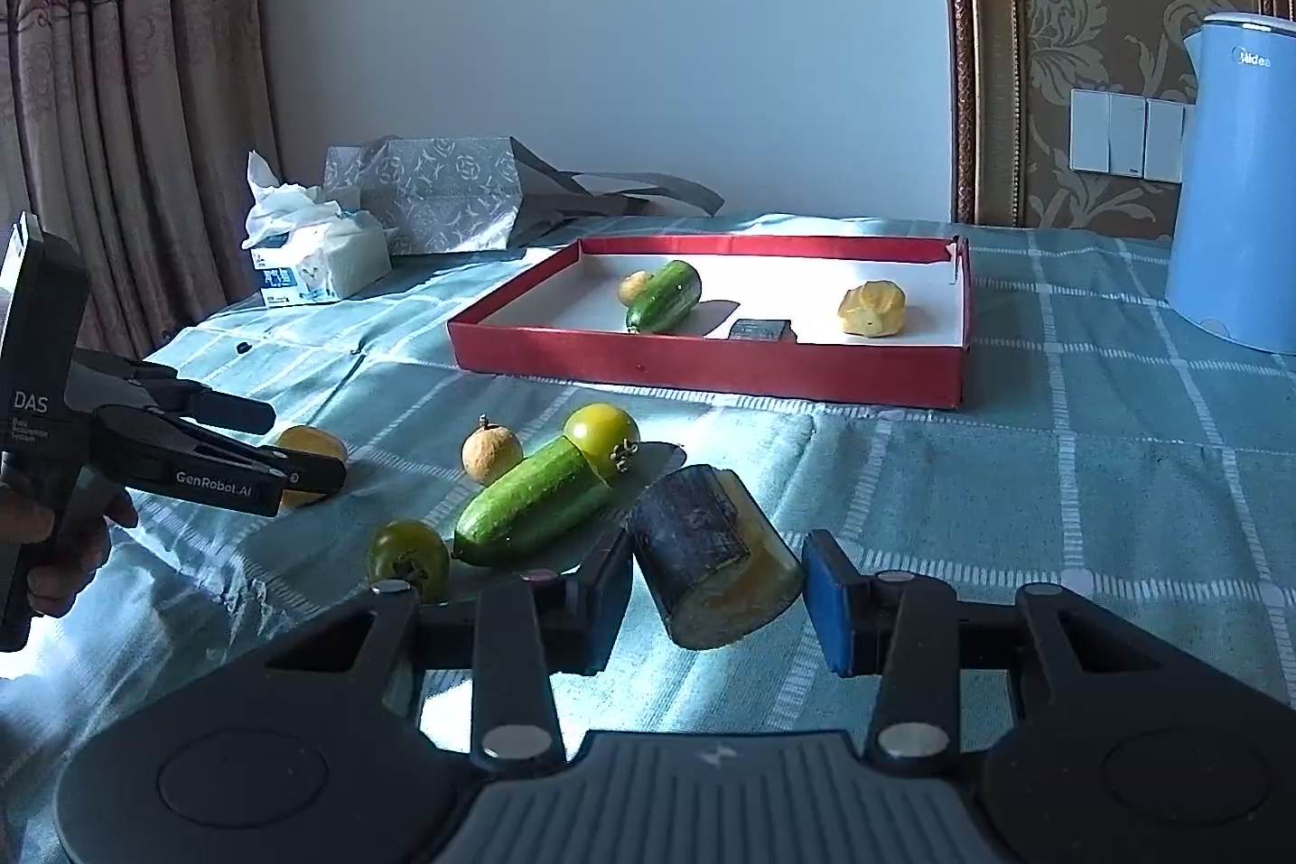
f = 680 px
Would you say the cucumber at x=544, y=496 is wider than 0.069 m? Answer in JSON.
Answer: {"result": false}
